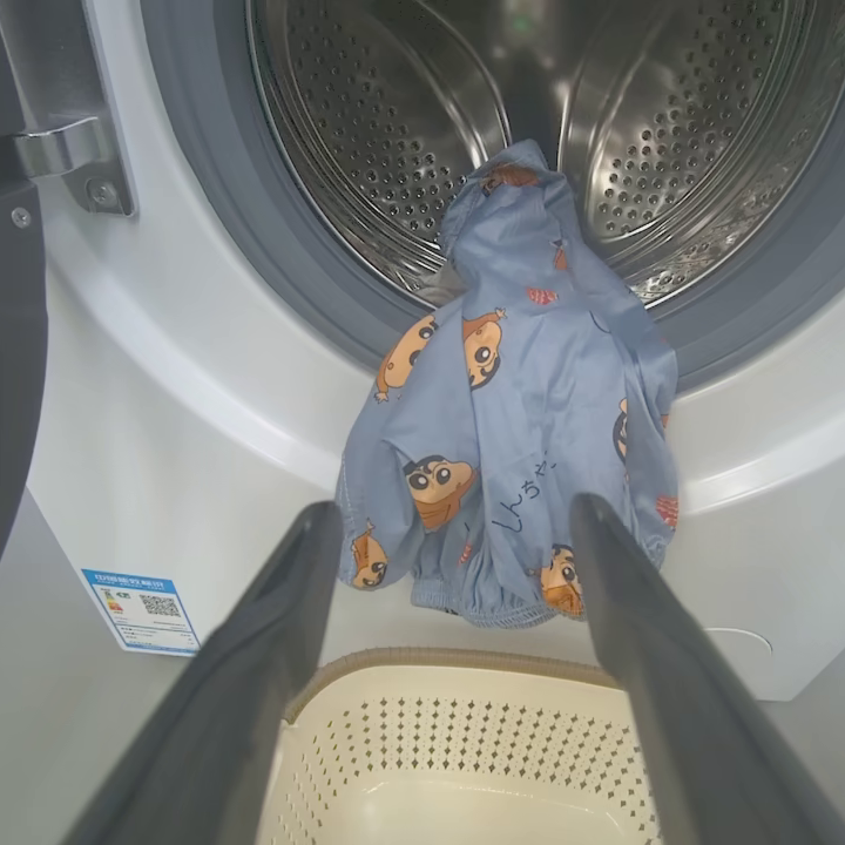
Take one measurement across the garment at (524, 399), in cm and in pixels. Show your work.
Real span ≈ 15.5 cm
Endpoints: (397, 343), (673, 464)
Apparent span = √((673 - 397)² + (464 - 343)²) = 301 px
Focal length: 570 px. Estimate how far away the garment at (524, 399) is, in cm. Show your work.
Depth = focal length × real span / apparent span = 570 × 15.5 / 301 = 29.4 cm
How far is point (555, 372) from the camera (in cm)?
28.4
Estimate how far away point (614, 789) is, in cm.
40.2
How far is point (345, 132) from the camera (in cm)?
55.3
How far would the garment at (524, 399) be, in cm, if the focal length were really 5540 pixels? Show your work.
Depth = focal length × real span / apparent span = 5540 × 15.5 / 301 = 285.3 cm
